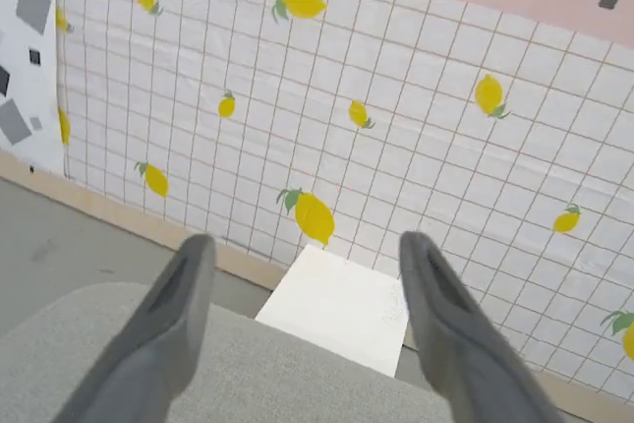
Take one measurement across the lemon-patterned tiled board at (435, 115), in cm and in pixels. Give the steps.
Real size ~ 45.0 cm
Endpoints: (382, 271), (474, 3)
Size in the image = sqrt((474 - 382)**2 + (271 - 3)**2) = 283 px
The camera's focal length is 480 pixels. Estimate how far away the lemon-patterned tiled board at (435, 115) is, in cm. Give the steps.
Distance = focal length * real size / size in the image = 480 * 45.0 / 283 = 76.3 cm
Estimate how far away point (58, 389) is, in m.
0.317
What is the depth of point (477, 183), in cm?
74.9
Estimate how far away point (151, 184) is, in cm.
96.9
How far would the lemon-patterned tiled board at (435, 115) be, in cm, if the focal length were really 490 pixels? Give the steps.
Distance = focal length * real size / size in the image = 490 * 45.0 / 283 = 77.9 cm
